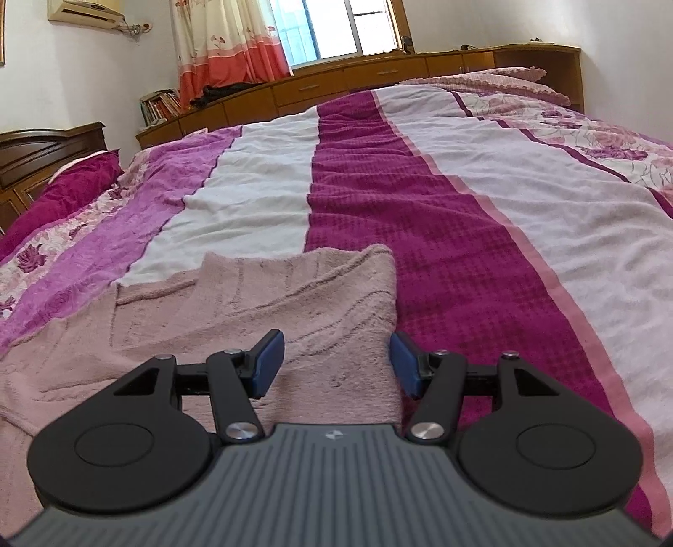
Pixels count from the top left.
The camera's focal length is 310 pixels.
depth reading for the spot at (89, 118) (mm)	1468
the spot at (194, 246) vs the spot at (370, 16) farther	spot at (370, 16)
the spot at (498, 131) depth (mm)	478
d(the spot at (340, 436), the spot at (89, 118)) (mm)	2408
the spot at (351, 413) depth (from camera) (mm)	134
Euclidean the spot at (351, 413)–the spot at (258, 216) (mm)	302
